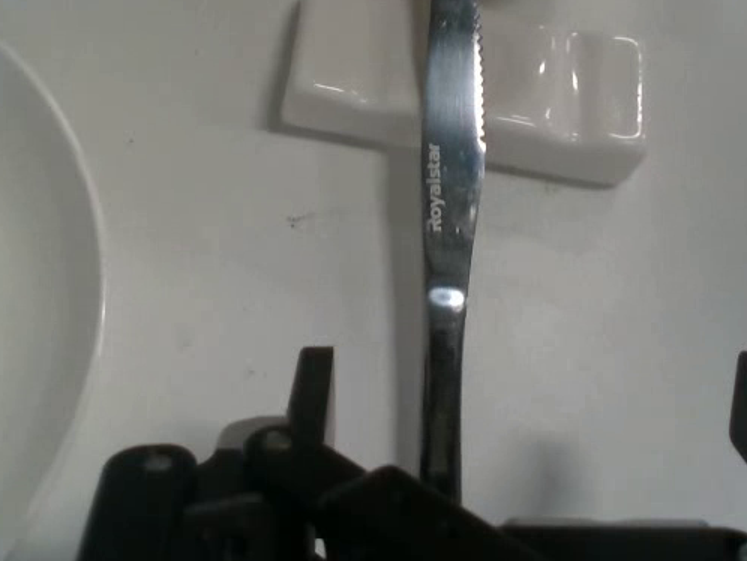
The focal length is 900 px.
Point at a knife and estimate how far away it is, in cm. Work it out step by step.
Pixel: (455, 150)
Edges: (423, 200), (477, 200)
Size in pixels = 477 − 423 = 54 px
Real size ≈ 1.5 cm
Depth = focal length × real size / size in pixels = 900 × 1.5 / 54 = 25.0 cm
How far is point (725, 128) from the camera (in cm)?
28.2
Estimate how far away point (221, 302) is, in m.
0.246
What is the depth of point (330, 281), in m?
0.252
